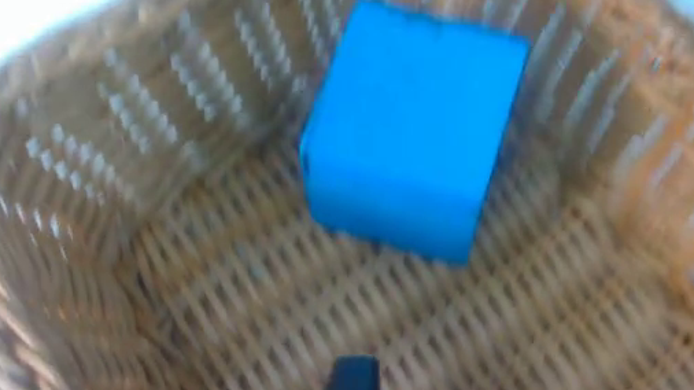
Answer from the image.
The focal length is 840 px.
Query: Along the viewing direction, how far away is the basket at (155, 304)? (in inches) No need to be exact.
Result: It's about 10 in away.
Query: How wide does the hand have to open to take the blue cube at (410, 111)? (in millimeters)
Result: It measures about 49 mm.
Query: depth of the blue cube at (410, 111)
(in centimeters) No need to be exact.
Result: Its depth is about 22 cm.
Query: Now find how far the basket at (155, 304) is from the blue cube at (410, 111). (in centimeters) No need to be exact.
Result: That's roughly 10 cm.
